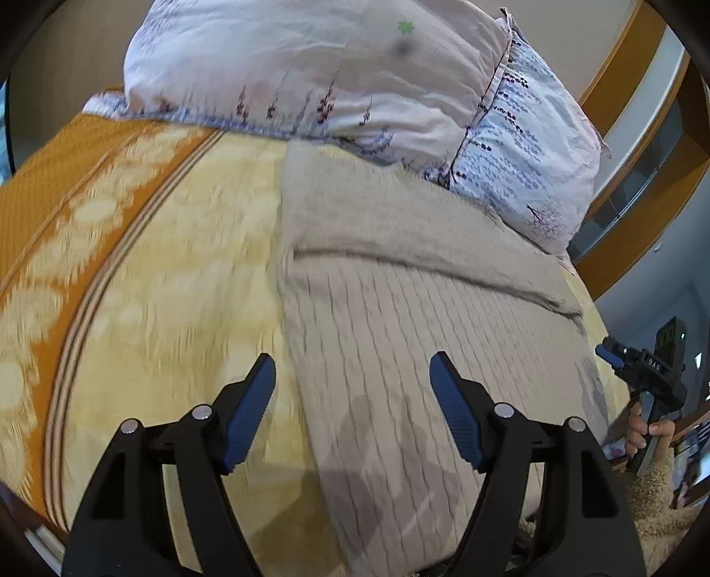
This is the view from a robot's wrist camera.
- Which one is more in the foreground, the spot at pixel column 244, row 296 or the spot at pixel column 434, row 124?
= spot at pixel column 244, row 296
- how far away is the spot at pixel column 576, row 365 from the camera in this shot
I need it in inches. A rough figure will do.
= 11
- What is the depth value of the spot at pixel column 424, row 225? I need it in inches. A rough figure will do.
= 11
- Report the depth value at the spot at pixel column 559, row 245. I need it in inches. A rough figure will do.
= 19
